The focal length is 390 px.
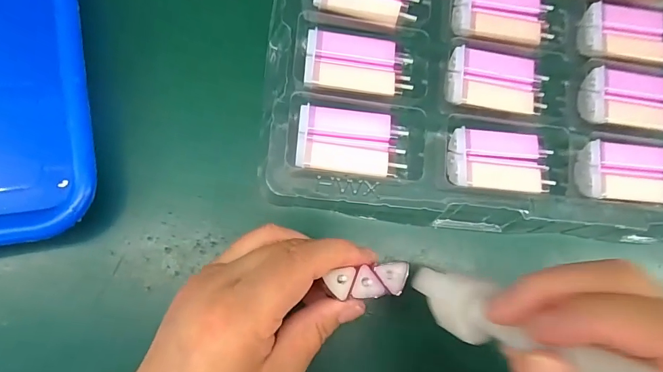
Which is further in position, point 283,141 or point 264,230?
point 283,141

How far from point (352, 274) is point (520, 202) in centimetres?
12.5

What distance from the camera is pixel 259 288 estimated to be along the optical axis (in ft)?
0.53

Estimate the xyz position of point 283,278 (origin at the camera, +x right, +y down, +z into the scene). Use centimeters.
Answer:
(-2.0, 4.0, 16.5)

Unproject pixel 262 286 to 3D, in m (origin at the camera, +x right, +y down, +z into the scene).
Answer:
(-0.029, 0.042, 0.162)

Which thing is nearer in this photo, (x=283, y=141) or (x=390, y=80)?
(x=283, y=141)

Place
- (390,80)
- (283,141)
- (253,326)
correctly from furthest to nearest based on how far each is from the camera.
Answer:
1. (390,80)
2. (283,141)
3. (253,326)

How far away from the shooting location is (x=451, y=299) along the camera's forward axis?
0.18 metres

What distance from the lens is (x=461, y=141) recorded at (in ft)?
0.83

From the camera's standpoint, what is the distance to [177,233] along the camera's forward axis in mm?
236

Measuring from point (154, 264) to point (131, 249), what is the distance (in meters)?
0.02

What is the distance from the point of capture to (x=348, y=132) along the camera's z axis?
0.25 meters

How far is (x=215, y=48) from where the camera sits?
0.857 feet

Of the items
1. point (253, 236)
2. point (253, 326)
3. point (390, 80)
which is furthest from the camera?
point (390, 80)

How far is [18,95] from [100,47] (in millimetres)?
88

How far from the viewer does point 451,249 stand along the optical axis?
0.26 m

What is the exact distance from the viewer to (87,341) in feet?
0.73

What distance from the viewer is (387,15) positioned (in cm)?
27.2

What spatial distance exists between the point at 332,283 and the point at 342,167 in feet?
0.27

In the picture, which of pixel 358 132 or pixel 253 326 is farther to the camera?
pixel 358 132

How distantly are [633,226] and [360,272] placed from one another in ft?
0.63

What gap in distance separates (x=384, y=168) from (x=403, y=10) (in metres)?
0.11

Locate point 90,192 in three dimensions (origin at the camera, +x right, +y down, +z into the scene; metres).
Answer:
(-0.128, 0.004, 0.211)
